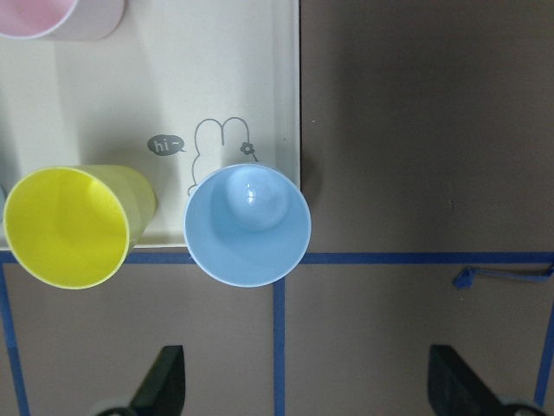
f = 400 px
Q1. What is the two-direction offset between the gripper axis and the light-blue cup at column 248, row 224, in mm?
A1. Left 38mm and up 28mm

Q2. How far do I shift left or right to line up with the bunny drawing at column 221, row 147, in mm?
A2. Left 59mm

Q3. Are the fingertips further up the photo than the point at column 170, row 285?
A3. No

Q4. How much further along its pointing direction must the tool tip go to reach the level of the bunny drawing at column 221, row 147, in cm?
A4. Around 16cm

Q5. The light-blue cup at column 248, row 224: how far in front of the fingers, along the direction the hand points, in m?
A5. Around 0.16m

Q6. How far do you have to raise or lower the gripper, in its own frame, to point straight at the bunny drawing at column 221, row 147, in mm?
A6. Up 88mm

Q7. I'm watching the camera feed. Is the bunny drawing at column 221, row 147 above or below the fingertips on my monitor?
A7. Above

